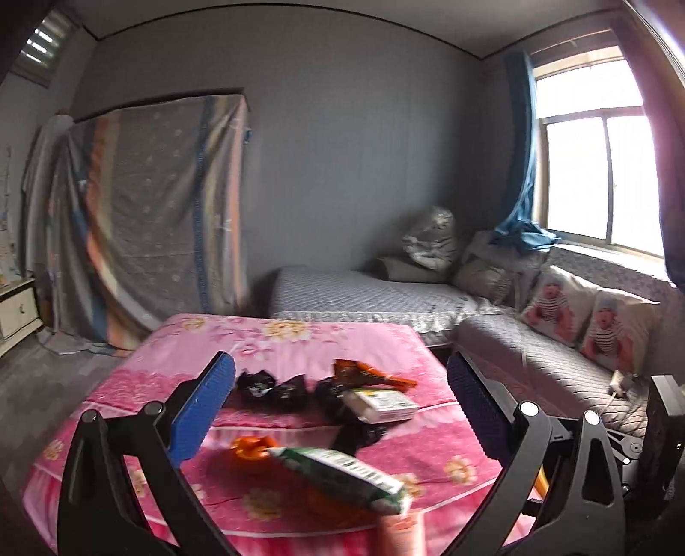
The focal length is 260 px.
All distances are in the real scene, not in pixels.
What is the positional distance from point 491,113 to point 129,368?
3.16 metres

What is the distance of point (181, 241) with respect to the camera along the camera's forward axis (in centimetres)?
130.7

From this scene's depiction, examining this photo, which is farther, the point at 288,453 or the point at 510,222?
the point at 510,222

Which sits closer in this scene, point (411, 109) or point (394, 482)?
point (394, 482)

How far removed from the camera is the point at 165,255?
129.5 cm

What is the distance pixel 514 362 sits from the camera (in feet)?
2.82

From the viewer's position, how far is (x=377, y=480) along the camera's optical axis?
20.2 centimetres

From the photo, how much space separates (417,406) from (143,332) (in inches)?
66.86

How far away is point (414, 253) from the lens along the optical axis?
1.96 m

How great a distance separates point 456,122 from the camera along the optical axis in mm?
2046

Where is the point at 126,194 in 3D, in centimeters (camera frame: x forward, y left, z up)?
(113.9, 132.1, 50.8)

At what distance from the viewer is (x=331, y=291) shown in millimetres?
1520

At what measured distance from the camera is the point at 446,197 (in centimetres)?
220.1

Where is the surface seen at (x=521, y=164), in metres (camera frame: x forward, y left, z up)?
(1.535, -1.372, 0.871)

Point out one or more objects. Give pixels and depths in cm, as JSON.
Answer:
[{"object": "green-and-white packet", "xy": [342, 474], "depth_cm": 20.7}, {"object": "orange-and-brown wrapper", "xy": [368, 374], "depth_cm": 44.8}, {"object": "orange scrap", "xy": [251, 447], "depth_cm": 26.6}, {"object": "white box", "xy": [381, 403], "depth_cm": 34.9}]

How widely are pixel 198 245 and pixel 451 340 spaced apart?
58.55 inches

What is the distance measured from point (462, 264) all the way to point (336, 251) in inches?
41.38
